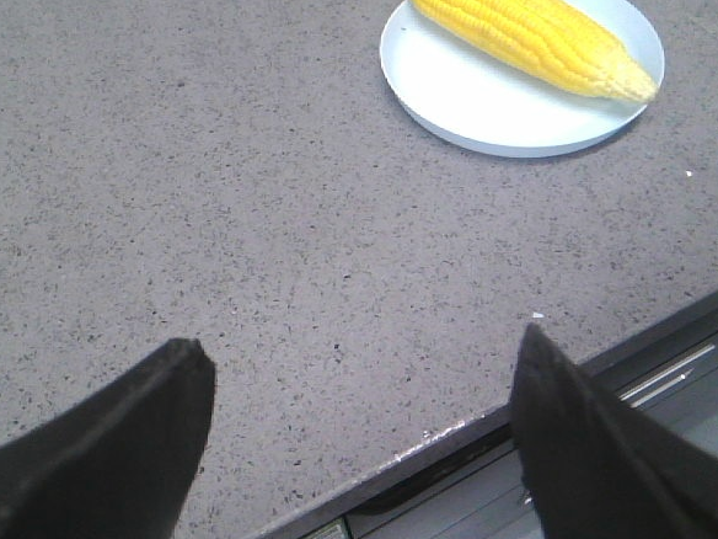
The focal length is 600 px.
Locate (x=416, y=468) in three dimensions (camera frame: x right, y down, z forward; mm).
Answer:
(27, 93, 288)

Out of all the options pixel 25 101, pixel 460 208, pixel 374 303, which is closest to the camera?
pixel 374 303

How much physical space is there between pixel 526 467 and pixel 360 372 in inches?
7.54

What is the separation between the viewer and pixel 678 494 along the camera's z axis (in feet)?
0.231

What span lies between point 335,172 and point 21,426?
21.2cm

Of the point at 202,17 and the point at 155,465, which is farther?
the point at 202,17

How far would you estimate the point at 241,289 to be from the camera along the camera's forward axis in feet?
1.077

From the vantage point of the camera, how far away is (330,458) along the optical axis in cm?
27.8

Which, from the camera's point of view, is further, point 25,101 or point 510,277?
point 25,101

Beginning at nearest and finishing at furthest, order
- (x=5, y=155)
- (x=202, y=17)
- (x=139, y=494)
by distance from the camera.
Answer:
(x=139, y=494) → (x=5, y=155) → (x=202, y=17)

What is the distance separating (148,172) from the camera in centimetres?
37.8

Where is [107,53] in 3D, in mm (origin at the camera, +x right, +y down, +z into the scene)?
(-186, -160, 445)

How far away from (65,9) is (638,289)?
468mm

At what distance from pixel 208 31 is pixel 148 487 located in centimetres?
42.6

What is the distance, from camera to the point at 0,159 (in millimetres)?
391

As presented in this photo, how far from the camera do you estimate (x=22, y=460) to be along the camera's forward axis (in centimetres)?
7.4

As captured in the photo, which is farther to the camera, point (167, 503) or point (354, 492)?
point (354, 492)

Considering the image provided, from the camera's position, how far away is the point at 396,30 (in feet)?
1.375

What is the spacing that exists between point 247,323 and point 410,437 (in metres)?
0.102

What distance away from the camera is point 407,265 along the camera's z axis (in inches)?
13.04

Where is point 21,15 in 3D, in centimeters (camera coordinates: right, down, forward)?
(-26.9, -20.2, 47.8)

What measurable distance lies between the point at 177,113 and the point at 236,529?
0.879 feet

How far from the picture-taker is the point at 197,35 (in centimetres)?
45.2
